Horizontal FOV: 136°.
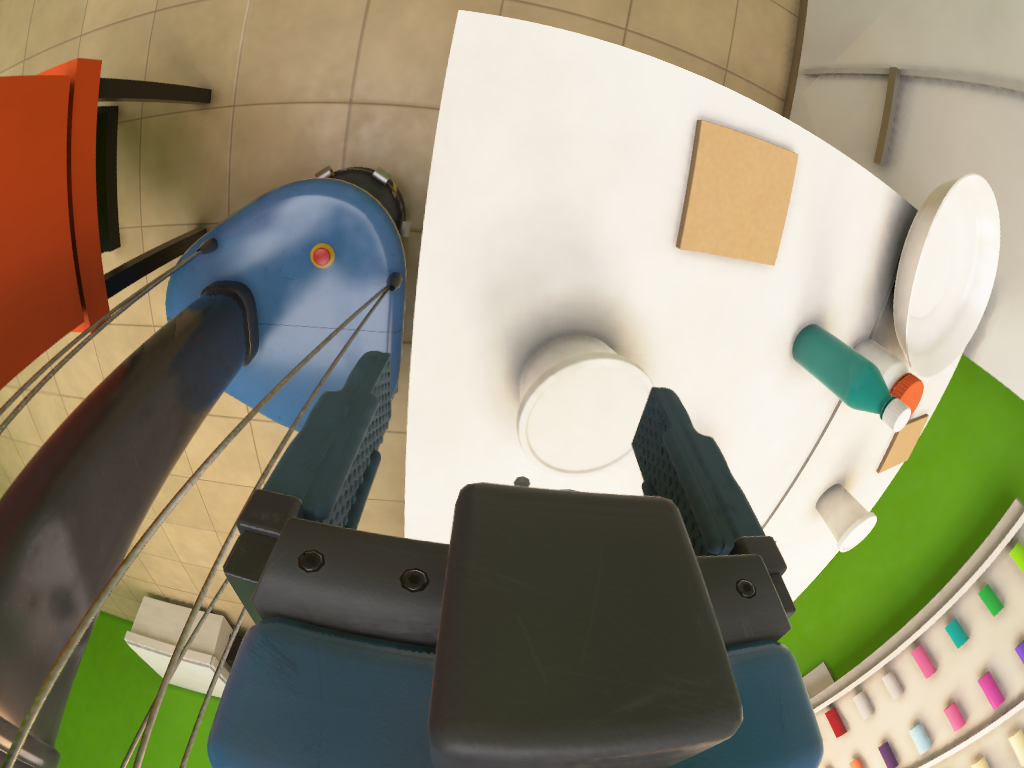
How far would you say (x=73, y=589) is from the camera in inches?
8.82

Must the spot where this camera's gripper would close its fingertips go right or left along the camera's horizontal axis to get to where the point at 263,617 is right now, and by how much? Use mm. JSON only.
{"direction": "left", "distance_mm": 43}

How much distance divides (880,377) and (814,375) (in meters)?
0.072

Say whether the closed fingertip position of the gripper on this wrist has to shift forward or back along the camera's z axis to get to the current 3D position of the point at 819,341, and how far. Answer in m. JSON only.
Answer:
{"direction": "forward", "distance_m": 0.174}

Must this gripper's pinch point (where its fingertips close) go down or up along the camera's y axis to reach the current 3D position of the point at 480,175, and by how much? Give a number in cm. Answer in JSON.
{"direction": "up", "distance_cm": 14.2}

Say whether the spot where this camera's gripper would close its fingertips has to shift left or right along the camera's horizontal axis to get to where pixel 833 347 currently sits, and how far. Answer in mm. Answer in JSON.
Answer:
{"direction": "right", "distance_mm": 291}

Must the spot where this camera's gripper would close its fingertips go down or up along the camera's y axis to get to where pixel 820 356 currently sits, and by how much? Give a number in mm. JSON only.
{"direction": "up", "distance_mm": 32}

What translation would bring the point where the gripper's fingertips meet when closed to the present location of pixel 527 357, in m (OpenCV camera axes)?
(0.009, -0.027, 0.174)

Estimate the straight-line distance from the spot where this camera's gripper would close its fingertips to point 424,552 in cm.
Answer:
9.4

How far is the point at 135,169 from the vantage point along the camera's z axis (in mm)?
720

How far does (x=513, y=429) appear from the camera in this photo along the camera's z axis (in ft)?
1.201

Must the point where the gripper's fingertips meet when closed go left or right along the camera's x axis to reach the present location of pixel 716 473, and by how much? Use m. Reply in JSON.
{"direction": "right", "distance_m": 0.056}

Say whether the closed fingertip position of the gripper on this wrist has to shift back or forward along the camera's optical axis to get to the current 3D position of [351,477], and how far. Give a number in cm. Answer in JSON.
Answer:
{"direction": "back", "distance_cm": 4.8}

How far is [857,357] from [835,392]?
38 mm

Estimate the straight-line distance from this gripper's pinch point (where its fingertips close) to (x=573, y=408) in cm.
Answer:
13.8

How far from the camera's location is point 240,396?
32.53 inches

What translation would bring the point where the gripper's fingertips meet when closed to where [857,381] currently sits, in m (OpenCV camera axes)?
(0.291, -0.009, 0.126)

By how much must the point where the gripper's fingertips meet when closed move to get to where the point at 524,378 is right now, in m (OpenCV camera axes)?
(0.007, -0.011, 0.162)

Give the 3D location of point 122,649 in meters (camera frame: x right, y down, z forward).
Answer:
(-2.531, 1.725, 1.578)

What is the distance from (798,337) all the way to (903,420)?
13.7cm
